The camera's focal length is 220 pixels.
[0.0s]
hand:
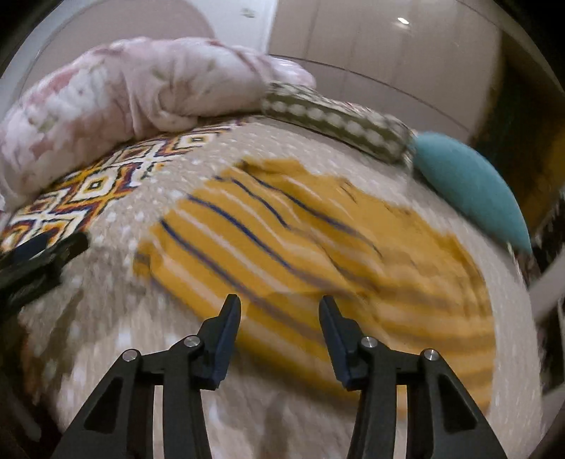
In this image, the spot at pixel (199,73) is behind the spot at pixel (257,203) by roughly one hundred thirty-five millimetres.
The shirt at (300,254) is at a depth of one hundred ninety-one millimetres.
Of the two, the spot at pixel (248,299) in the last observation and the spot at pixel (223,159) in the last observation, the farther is the spot at pixel (223,159) in the last observation.
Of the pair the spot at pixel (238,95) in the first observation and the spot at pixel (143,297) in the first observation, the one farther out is the spot at pixel (238,95) in the first observation.
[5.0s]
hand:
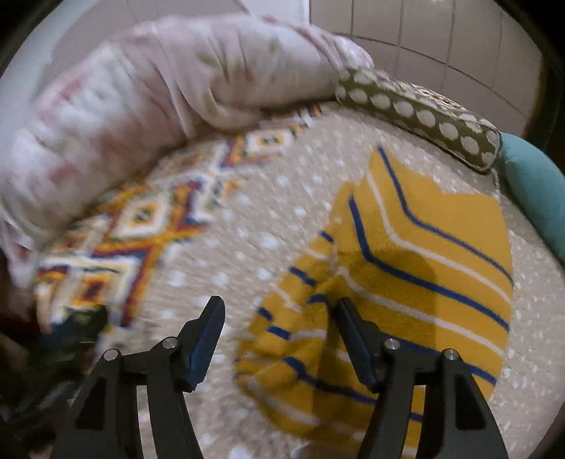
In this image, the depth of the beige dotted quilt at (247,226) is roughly two hundred twenty-seven millimetres.
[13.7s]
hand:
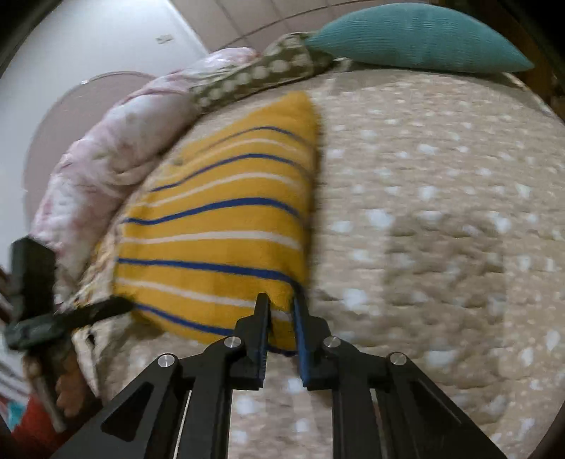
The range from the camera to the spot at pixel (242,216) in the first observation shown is one hundred ninety-eight millimetres.
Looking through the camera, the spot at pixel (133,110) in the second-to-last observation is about two hundred twenty-three millimetres away.
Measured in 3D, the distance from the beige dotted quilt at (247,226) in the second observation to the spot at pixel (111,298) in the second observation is one hundred eighty-one millimetres.
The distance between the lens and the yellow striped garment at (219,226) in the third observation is one hundred thirty-four millimetres.
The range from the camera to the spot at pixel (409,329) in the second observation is one hundred nine millimetres.
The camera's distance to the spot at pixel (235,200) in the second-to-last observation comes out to two hundred fifty-one millimetres.
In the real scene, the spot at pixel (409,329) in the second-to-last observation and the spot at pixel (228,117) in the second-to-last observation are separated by three hundred eighty millimetres, point to point.
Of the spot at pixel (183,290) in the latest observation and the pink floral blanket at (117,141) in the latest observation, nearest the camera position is the spot at pixel (183,290) in the latest observation.
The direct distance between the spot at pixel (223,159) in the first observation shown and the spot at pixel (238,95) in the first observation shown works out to two hundred seventy-six millimetres.
